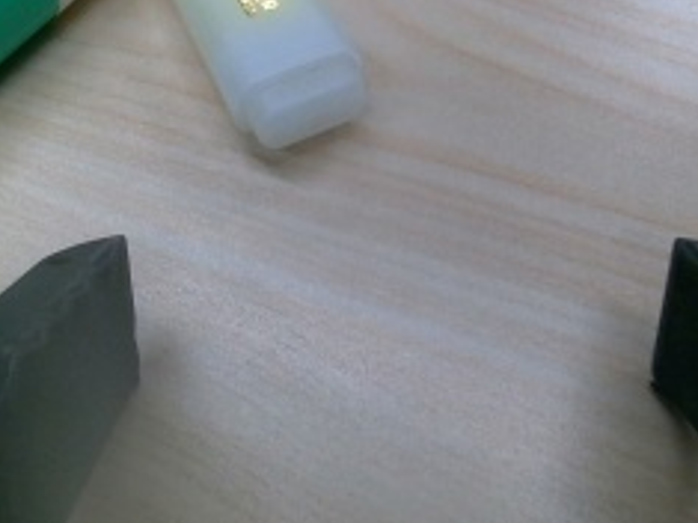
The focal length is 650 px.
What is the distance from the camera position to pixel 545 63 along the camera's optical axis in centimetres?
13.1

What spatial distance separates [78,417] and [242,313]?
37mm

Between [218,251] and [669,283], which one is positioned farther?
[218,251]

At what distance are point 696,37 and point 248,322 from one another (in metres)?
0.11

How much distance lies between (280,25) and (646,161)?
0.07 meters

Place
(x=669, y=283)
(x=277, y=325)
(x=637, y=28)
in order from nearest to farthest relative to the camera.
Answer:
1. (x=669, y=283)
2. (x=277, y=325)
3. (x=637, y=28)

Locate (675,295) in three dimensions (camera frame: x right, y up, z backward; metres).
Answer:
(0.042, -0.004, -0.084)

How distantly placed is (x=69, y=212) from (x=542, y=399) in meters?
0.09

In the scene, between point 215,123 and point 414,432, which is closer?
point 414,432

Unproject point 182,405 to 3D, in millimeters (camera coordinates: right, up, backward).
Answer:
(-26, -22, -101)

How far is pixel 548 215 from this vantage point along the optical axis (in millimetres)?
116

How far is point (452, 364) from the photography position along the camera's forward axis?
104 millimetres

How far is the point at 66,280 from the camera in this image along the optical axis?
0.07 meters

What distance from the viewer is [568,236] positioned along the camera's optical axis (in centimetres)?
11.4

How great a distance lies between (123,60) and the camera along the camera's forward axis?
0.429 ft

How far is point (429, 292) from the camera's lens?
0.11 meters

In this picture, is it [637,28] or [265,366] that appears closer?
[265,366]

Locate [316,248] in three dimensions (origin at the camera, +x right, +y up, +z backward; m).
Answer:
(-0.006, 0.002, -0.113)

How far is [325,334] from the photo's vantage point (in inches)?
4.17

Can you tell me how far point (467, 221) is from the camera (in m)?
0.12

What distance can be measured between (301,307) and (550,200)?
0.161 ft

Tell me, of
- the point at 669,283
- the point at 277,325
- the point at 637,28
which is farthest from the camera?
the point at 637,28

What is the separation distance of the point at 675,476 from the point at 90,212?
0.10 m
